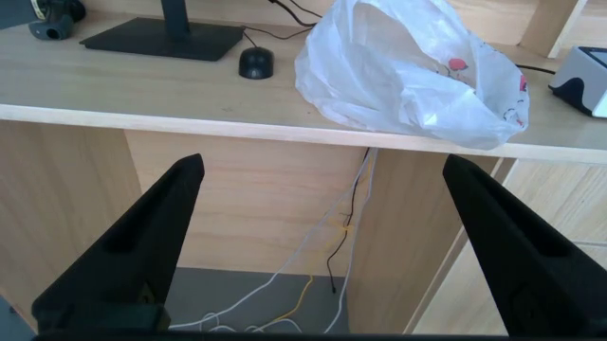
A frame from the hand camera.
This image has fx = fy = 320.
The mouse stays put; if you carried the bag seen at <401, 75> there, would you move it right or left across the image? left
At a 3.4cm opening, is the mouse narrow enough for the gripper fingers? no
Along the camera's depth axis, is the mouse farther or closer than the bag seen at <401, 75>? farther
